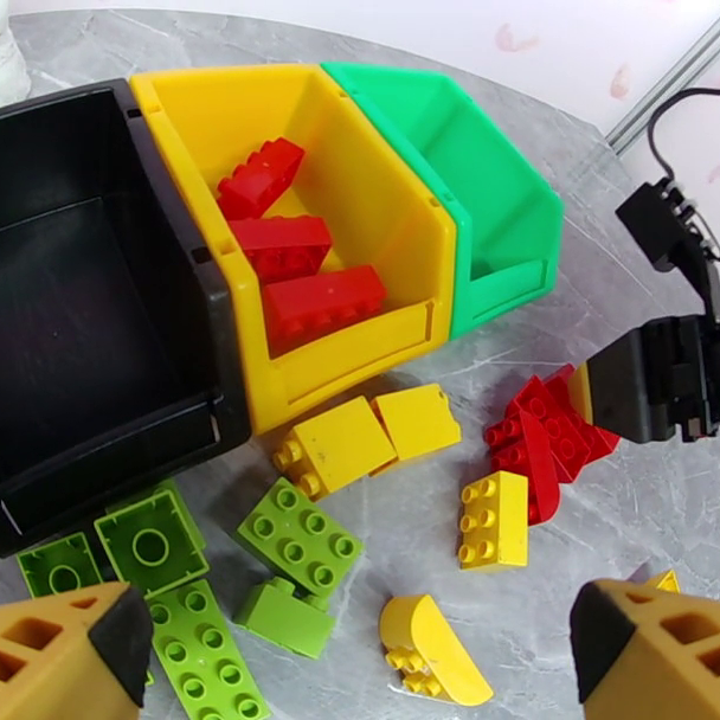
To line the gripper up with the black bin at [194, 296], it needs to move 6 cm to the left.
To line the gripper up with the rounded yellow brick at [435, 649], it needs to move 3 cm to the right.
The straight-line distance between the gripper tips and the yellow bin at [378, 178] is 22 cm.
Ignoring sideways offset, the black bin at [194, 296] is ahead of the fingertips along the gripper's axis by 11 cm.
In camera coordinates, the rounded yellow brick at [435, 649] has a depth of 19 cm.
